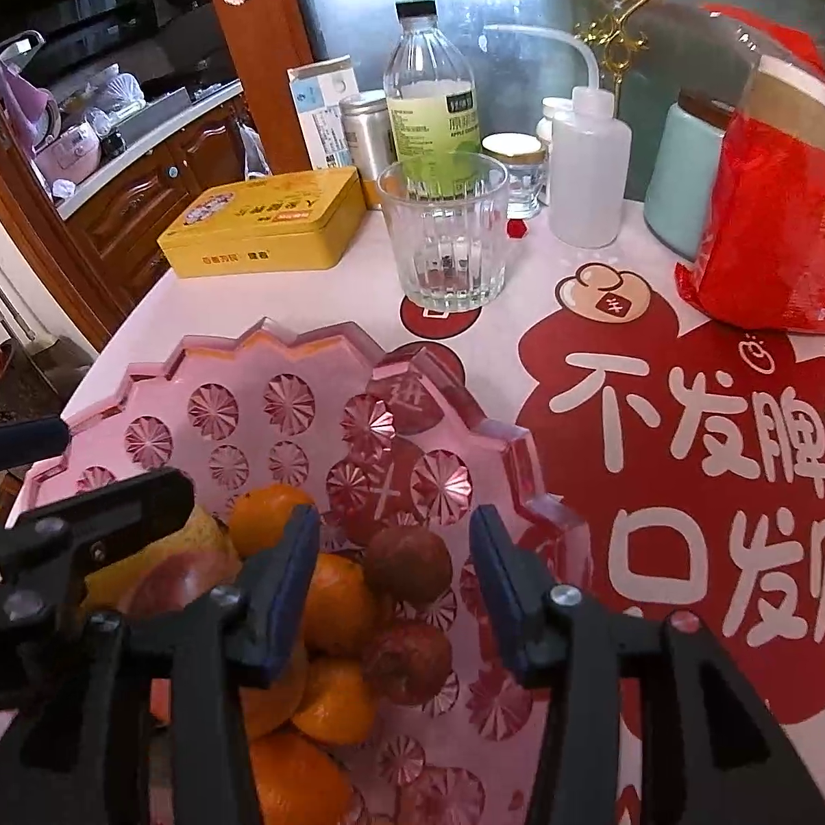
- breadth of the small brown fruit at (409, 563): 3 centimeters
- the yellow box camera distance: 30 centimeters
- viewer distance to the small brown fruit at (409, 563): 14 centimeters
